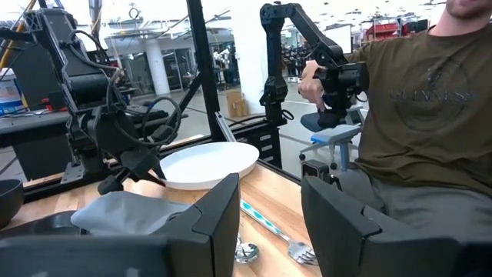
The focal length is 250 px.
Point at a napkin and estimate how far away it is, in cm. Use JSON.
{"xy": [124, 212], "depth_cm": 40.0}
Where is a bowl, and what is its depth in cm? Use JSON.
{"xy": [11, 193], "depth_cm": 46.6}
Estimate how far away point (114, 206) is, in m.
0.407
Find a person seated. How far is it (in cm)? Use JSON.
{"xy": [436, 61], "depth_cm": 53.1}
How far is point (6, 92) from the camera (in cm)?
105.1
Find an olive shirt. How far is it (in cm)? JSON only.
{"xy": [447, 156], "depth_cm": 51.5}
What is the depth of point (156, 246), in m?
0.035
